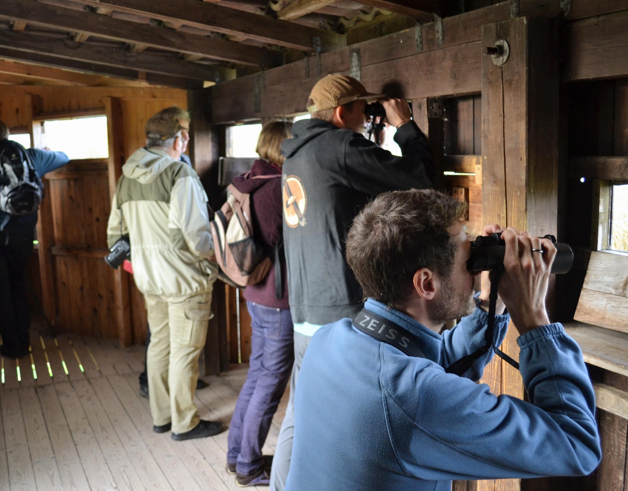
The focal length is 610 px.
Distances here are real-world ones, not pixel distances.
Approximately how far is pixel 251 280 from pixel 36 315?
418cm

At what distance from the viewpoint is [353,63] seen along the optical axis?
2.71 metres

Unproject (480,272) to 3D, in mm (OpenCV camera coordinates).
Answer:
(366, 59, 1330)

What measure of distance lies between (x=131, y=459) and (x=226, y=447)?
507 millimetres

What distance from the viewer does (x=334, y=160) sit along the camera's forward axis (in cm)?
218

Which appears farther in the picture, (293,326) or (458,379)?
(293,326)

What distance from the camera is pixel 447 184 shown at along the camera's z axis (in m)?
2.42

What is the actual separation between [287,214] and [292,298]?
35cm

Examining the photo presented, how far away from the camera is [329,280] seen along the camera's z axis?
229cm

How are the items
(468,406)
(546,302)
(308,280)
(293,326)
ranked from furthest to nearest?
(293,326), (308,280), (546,302), (468,406)

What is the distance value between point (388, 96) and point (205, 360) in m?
2.82

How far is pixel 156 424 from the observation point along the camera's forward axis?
357cm

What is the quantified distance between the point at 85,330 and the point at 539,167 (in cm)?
477

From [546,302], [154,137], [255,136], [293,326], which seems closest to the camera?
[546,302]

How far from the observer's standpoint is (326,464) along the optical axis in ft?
3.90

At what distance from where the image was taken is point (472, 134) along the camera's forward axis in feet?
7.57

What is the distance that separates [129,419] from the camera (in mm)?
3732

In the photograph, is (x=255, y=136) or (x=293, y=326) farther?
(x=255, y=136)

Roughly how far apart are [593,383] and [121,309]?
4.18 metres

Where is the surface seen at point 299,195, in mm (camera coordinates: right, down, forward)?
(-55, -195, 2373)

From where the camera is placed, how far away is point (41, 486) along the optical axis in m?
2.99

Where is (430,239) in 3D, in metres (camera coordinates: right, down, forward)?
(0.24, -0.01, 1.22)

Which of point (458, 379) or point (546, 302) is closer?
point (458, 379)
